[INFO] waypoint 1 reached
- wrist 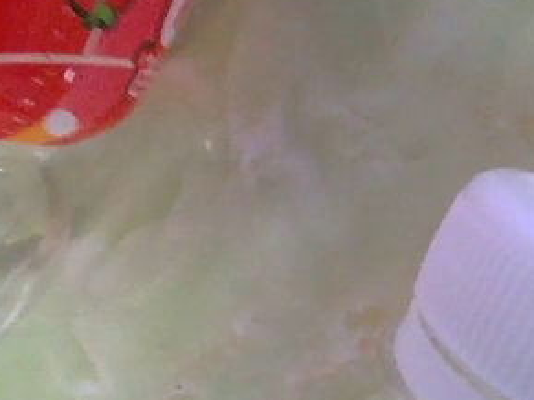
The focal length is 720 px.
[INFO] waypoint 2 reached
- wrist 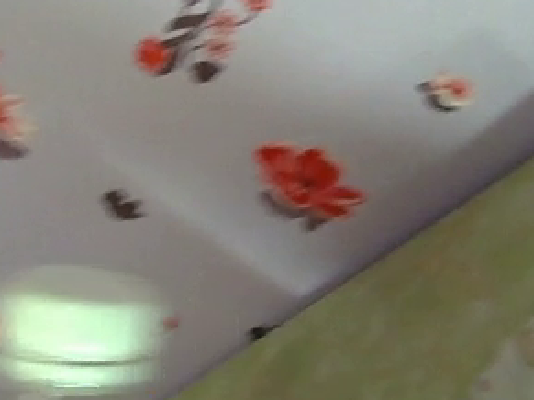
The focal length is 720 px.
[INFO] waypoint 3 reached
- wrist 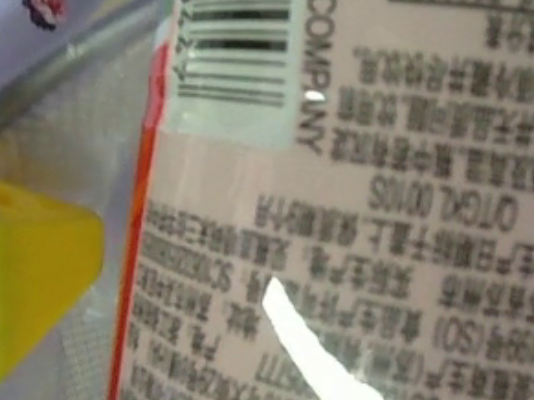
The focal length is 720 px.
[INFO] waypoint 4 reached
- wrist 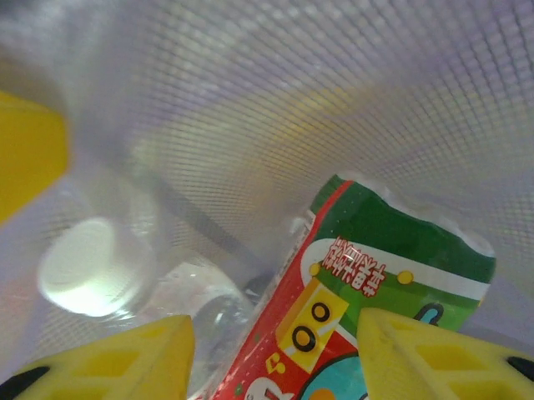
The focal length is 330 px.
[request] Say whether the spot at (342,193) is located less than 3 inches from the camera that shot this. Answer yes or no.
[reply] no
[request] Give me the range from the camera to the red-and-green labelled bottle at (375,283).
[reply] 3.7 inches
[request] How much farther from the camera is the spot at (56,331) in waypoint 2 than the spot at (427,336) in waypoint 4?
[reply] 3.1 inches
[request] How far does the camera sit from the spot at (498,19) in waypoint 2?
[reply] 21.5 inches
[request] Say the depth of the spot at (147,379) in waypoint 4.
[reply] 2.4 inches
